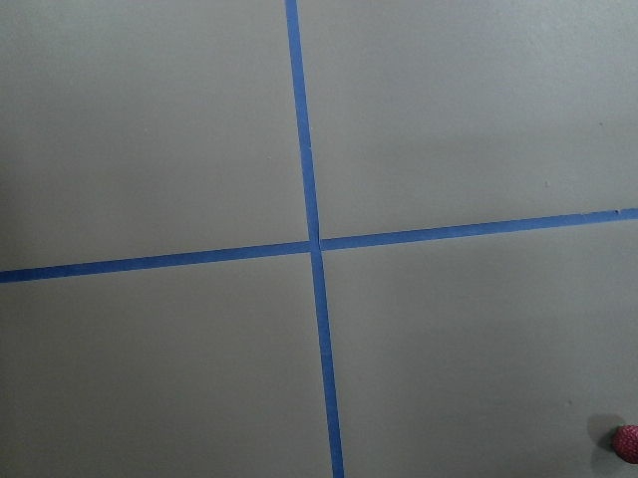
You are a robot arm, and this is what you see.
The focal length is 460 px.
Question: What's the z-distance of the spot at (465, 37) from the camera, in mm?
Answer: 398 mm

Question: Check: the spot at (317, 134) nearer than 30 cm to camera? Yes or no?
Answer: no

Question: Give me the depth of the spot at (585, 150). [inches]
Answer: 15.8 in

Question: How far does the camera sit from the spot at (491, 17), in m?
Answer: 0.399 m

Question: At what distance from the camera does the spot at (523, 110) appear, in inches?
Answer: 15.7 in

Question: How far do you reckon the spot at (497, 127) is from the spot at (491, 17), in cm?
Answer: 9.6 cm

